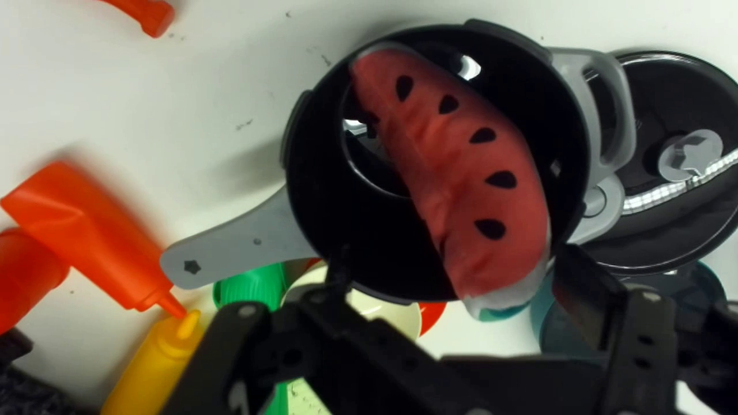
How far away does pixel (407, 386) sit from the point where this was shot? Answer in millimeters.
Roughly 79 millimeters
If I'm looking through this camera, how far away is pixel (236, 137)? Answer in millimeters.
Roughly 236 millimeters
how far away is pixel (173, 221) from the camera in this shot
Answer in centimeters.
Roughly 25.7 centimeters
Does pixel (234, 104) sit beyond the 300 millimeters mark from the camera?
No
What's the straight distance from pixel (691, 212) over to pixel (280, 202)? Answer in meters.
Roughly 0.217 meters
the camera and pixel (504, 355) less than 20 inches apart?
Yes
